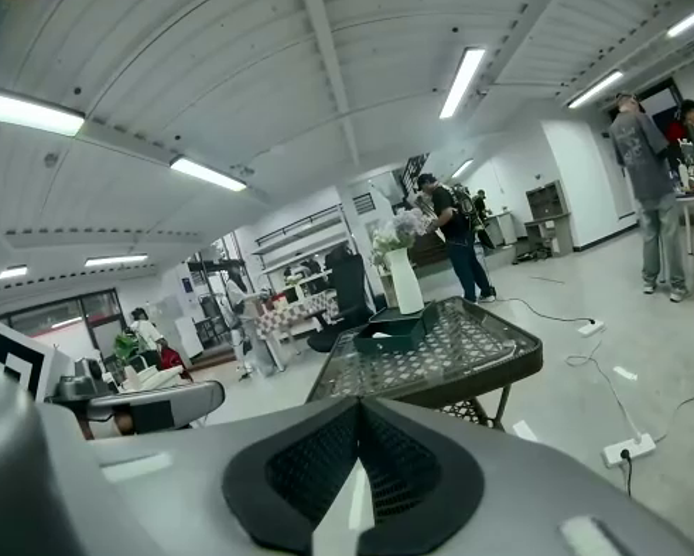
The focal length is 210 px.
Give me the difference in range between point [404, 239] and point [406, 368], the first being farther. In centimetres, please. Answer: About 18.2 cm
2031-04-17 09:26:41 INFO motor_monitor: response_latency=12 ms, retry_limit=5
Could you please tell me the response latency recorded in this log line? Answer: 12 ms
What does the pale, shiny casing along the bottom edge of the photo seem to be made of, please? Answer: It seems to be made of smooth plastic or painted metal.
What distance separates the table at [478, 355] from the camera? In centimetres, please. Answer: About 44.6 cm
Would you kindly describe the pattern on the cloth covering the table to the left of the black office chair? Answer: A checkered pattern
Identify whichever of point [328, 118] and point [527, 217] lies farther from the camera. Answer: Point [527, 217]
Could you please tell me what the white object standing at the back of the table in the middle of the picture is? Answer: It is a white vase holding flowers.
